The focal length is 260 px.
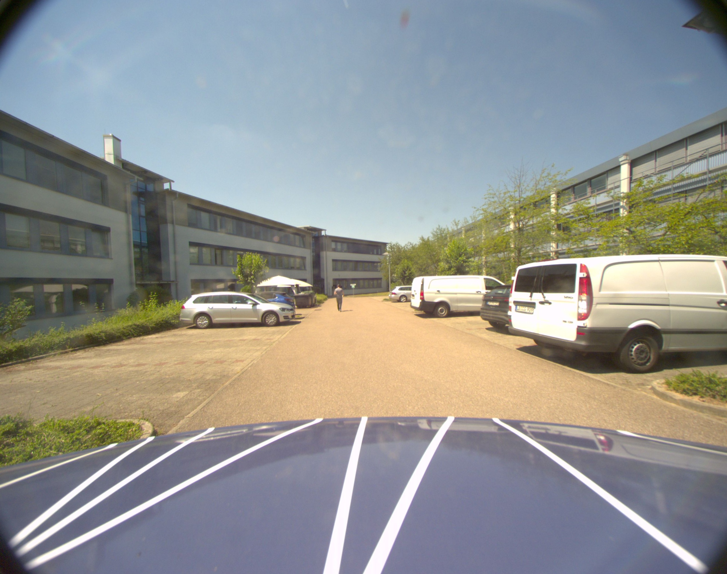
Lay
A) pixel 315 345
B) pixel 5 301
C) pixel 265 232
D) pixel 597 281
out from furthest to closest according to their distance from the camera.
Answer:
pixel 265 232, pixel 5 301, pixel 315 345, pixel 597 281

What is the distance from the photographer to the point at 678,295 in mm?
4018

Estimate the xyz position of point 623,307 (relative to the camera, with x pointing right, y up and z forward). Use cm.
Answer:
(394, -26, 388)

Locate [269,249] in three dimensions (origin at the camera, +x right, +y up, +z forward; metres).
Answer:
(-11.36, 4.89, 30.53)

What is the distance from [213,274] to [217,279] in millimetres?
621

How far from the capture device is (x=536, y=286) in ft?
15.6

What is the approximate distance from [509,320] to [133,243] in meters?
22.8

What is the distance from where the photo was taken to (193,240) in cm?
2200

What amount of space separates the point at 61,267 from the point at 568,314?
21109 millimetres

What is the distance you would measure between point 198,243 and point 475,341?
24009 mm

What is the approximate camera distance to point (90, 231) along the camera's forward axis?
48.8 feet

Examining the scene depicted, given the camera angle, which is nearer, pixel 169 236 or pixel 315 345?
pixel 315 345

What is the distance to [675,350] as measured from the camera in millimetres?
3977

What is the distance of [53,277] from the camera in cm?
1284

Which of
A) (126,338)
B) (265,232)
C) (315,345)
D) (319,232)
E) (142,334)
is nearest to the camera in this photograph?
(315,345)

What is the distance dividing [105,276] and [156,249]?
5.24 m

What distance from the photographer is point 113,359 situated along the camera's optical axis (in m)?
6.41

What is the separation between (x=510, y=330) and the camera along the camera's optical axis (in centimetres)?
545

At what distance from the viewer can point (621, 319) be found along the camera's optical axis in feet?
12.7

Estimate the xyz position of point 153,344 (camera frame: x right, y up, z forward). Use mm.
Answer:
(-6800, -1737, 8191)

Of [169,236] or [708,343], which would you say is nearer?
[708,343]

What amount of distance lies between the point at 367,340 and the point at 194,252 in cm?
2134

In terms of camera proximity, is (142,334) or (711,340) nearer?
(711,340)
